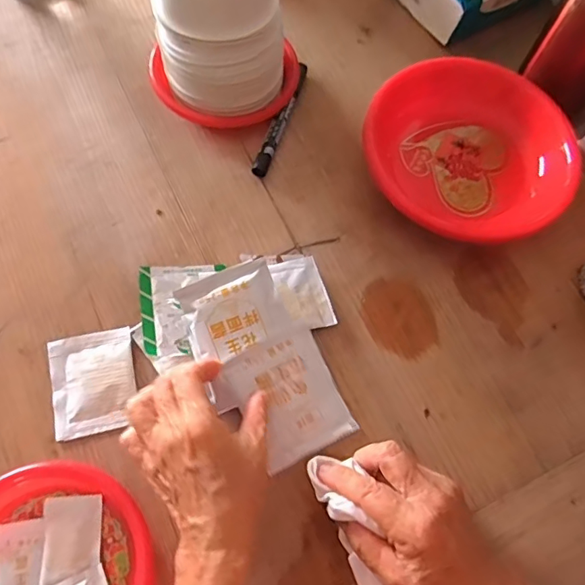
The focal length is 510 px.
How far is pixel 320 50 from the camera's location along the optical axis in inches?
21.43

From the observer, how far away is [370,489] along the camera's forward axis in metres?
0.34

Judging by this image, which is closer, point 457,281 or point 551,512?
point 551,512

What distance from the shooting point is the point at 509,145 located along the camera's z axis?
492 millimetres

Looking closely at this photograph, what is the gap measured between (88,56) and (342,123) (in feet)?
0.89

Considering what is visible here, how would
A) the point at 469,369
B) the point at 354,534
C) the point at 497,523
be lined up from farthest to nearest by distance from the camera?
the point at 469,369, the point at 497,523, the point at 354,534

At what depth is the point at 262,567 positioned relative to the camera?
0.37 meters

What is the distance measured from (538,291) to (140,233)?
36.3cm

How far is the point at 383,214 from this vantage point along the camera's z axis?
0.48m

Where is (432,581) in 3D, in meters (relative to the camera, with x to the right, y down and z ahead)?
(0.088, 0.183, 0.326)

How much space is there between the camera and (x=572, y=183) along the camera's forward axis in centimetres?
45.0

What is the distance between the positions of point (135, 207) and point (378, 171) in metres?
0.22

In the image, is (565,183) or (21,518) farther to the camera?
(565,183)

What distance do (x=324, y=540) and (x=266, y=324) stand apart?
0.17 metres

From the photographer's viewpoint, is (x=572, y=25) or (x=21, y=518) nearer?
(x=21, y=518)

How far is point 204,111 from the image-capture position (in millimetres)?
477

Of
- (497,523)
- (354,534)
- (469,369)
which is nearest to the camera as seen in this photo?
(354,534)

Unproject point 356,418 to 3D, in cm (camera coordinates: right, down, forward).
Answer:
(5.1, 10.1, 40.9)

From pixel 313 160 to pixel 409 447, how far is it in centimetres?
27.4

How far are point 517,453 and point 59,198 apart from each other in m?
0.45

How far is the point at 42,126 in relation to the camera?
48.4cm

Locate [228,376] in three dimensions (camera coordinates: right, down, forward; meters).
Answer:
(-0.049, 0.064, 0.387)

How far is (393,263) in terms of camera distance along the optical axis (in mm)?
458
